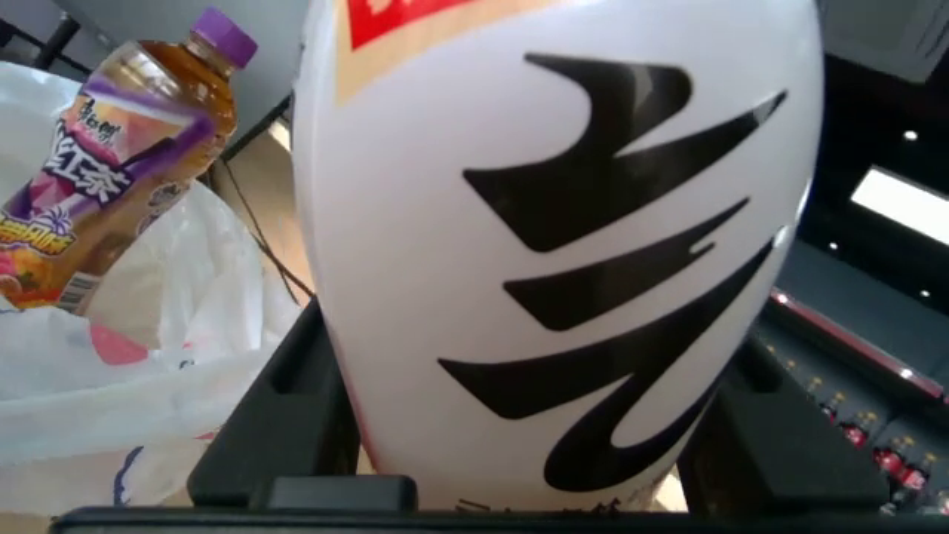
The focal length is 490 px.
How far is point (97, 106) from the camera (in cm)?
23.2
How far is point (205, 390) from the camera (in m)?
0.216
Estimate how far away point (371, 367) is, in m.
0.068
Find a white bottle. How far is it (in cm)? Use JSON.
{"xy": [555, 147], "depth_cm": 4.9}
